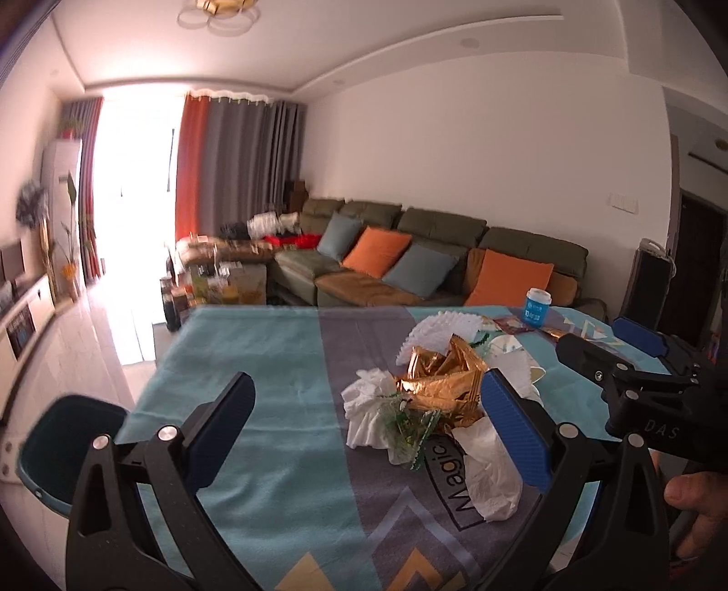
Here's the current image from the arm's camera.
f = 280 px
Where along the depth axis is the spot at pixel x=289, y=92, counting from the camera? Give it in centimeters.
309.5 cm.

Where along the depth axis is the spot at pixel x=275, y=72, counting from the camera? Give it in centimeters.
242.6 cm.

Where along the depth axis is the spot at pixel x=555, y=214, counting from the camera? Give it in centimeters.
160.3 cm.

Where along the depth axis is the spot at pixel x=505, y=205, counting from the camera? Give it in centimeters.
188.2 cm.

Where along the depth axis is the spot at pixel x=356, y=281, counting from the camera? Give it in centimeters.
192.0 cm.

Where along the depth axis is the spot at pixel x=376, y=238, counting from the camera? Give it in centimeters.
225.4 cm.

